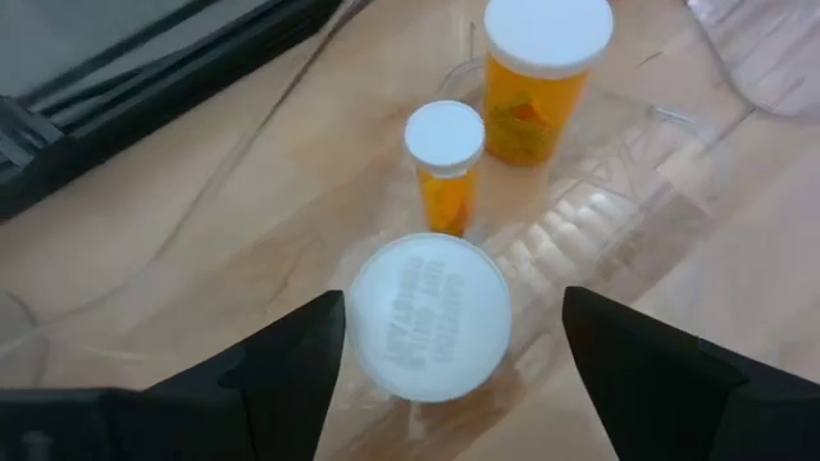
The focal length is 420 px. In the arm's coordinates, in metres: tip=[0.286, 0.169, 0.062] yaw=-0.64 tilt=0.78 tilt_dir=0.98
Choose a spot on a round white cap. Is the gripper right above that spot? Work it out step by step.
Round white cap: at (431, 315)
Spot straight below the gripper: (451, 313)
Gap right in the image ≈ -0.006 m
Gap up in the image ≈ -0.001 m
Image right, in the arm's axes = (cos(yaw), sin(yaw)) = (cos(-0.64), sin(-0.64)) = (0.802, -0.597)
Image up, in the arm's axes = (-sin(yaw), cos(yaw)) = (0.597, 0.802)
Move = gap right × image right + gap up × image up = -0.006 × (0.802, -0.597) + (-0.001) × (0.597, 0.802) = (-0.005, 0.003) m
Goal = tip + move = (0.286, 0.169) + (-0.005, 0.003) = (0.281, 0.172) m
Distance to move = √((-0.005)² + 0.003²) = 0.006 m
Lined up (within 0.02 m)? 0.006 < 0.02, so yes
